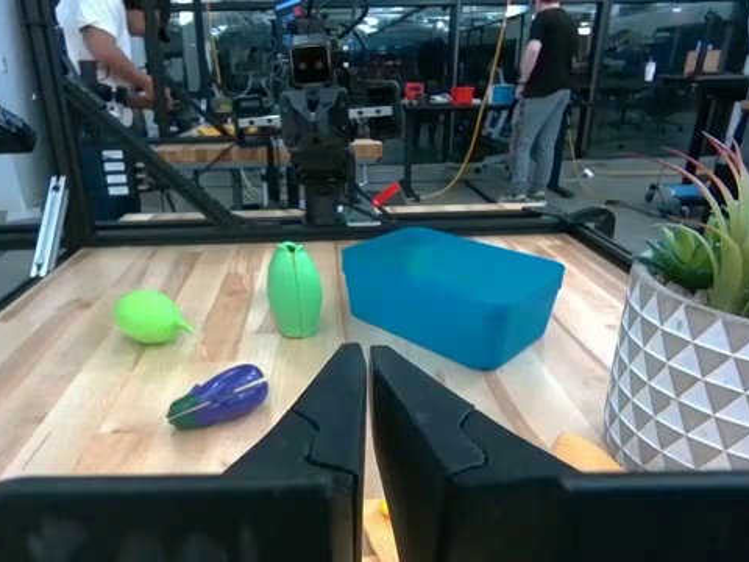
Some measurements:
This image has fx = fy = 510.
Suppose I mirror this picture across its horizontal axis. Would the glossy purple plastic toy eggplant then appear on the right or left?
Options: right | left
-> left
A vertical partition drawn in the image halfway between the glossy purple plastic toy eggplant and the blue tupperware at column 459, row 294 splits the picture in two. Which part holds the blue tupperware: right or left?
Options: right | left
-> right
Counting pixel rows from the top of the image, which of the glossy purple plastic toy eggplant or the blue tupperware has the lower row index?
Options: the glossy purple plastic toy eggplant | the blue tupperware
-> the blue tupperware
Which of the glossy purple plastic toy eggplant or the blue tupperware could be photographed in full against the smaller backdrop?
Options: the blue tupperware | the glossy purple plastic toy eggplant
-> the glossy purple plastic toy eggplant
